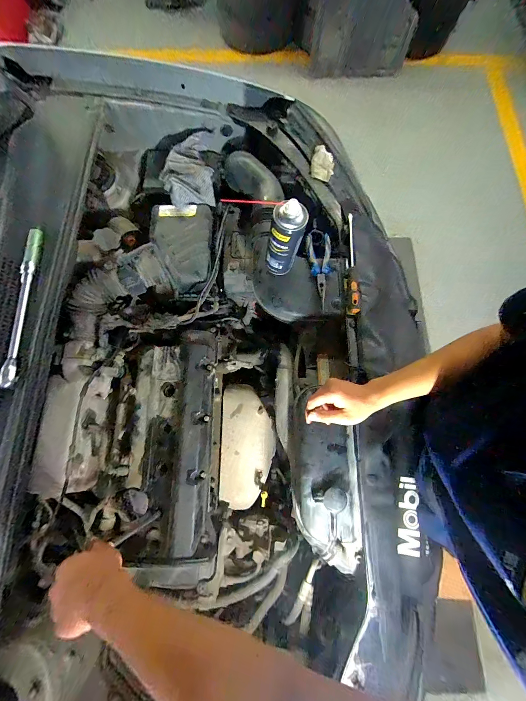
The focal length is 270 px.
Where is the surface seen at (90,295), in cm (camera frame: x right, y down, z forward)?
(-41.4, -13.3, 65.3)

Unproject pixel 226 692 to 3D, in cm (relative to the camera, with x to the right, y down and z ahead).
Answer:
(-3.6, 33.2, 27.5)

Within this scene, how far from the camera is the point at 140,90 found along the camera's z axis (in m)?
0.676

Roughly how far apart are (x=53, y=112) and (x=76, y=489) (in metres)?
0.909

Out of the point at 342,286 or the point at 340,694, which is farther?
the point at 342,286

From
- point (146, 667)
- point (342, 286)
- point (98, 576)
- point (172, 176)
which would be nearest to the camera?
point (146, 667)

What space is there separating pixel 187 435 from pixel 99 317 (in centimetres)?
36.2

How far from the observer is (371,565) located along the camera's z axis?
1.654ft

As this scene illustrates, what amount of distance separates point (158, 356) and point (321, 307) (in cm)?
41.4

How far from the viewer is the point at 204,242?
718 mm

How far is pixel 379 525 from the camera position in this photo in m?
0.514

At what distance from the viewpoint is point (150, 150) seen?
761 millimetres

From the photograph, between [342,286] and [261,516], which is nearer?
[342,286]

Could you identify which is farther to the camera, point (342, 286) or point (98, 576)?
point (342, 286)

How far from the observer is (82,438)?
0.627 meters

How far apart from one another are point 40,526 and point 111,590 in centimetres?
44.5

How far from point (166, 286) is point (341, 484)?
0.608 m

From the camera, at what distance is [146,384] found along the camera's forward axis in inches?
26.36

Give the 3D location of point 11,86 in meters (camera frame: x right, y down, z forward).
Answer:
(-0.579, -0.611, 0.615)

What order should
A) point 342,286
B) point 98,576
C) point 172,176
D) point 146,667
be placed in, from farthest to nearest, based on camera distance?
point 172,176, point 342,286, point 98,576, point 146,667

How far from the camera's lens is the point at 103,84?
67.7 cm

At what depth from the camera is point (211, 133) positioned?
2.361 ft

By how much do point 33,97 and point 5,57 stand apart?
0.252 ft
